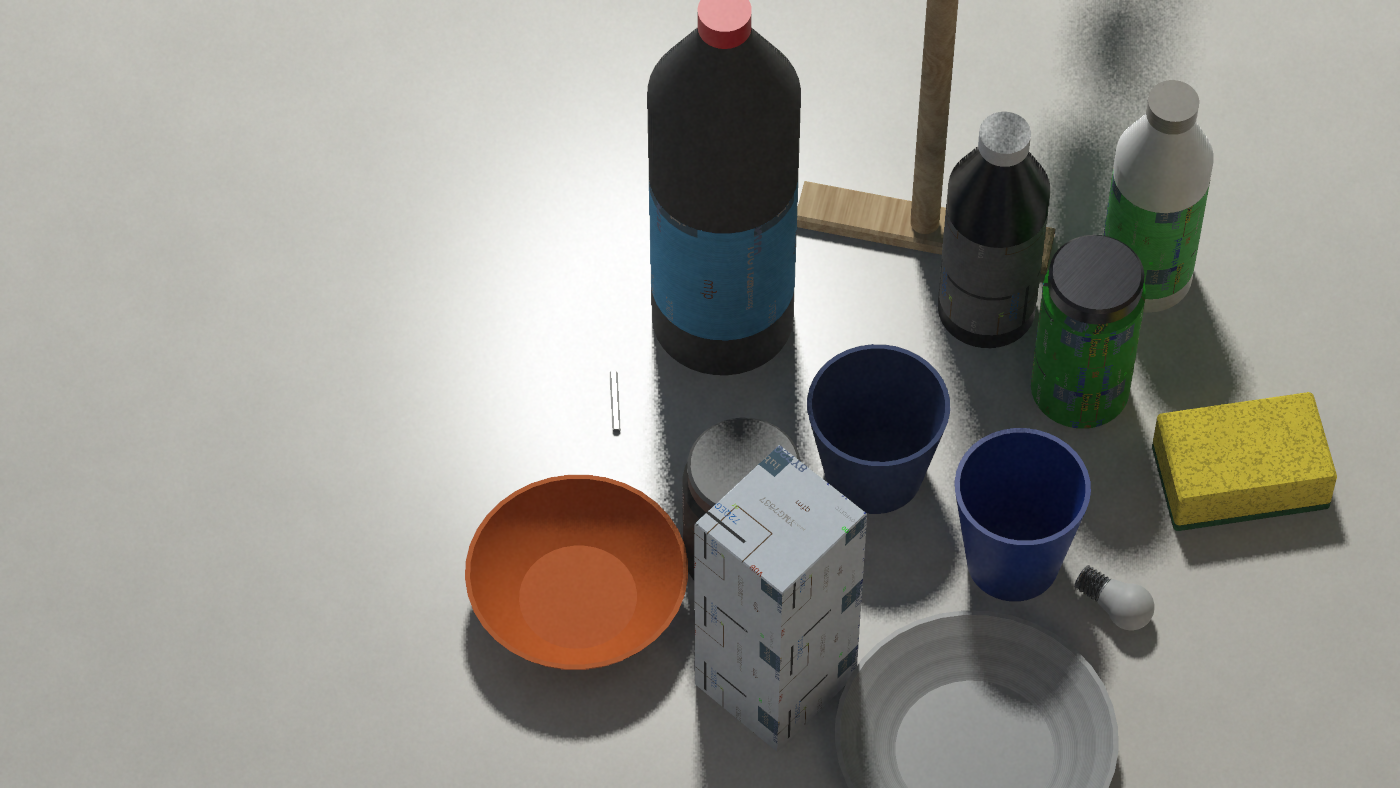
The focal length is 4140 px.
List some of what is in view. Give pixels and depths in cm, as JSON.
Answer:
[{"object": "bulb", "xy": [1117, 598], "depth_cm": 242.4}, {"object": "bowl", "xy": [576, 571], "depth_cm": 245.7}]

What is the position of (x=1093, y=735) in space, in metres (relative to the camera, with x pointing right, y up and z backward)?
(0.227, -0.197, -2.384)

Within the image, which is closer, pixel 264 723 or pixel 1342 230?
pixel 264 723

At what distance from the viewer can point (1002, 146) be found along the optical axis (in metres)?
2.397

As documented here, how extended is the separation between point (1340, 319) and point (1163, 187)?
17.9 centimetres

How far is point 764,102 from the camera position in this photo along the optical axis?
91.65 inches

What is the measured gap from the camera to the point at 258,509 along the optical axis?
2.484 meters

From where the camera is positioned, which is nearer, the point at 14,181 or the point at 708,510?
the point at 708,510

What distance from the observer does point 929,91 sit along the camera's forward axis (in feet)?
8.031

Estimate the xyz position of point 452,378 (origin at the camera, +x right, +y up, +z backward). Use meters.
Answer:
(-0.151, 0.009, -2.533)

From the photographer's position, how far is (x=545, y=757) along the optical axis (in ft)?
7.862

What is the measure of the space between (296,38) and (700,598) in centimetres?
55.1

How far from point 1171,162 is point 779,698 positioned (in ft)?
1.305

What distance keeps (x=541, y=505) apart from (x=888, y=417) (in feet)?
0.714

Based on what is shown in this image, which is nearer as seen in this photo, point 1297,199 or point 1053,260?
point 1053,260

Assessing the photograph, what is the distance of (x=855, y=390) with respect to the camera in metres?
2.477

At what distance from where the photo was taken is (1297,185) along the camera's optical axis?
260.8 centimetres

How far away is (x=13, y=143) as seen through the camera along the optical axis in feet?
8.614
